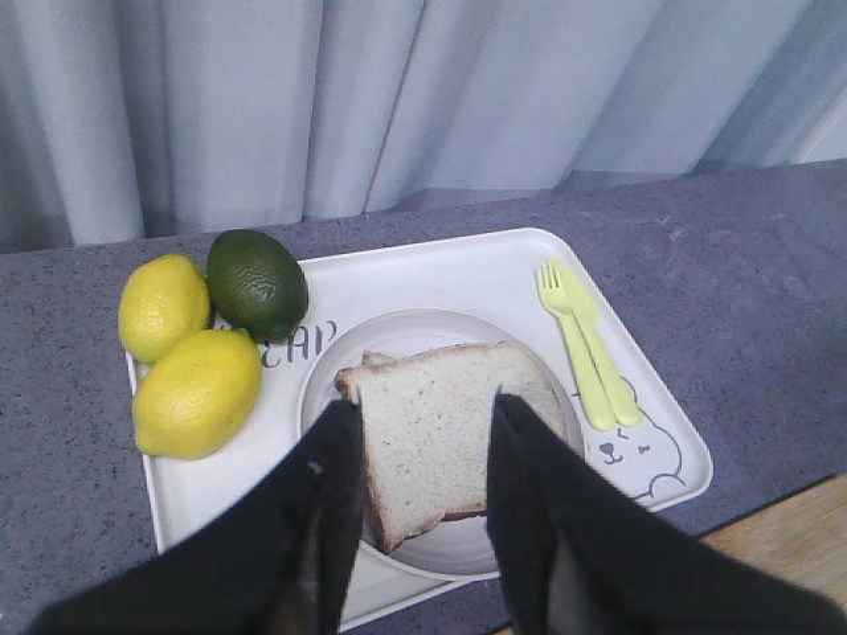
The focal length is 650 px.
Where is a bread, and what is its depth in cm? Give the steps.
Position in the image: (428, 402)
Edges: (437, 349), (476, 514)
Apparent span = √((476 − 437)² + (514 − 349)²) = 170 px
Actual span ≈ 10.4 cm
Depth = focal length × actual span ÷ apparent span = 650 × 10.4 ÷ 170 = 39.8 cm
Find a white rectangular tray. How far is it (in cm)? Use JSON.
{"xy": [481, 277], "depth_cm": 56.4}
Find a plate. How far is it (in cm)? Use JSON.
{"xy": [454, 552], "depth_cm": 40.5}
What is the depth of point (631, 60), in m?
0.608
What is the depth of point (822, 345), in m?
0.600
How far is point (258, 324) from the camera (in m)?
0.438
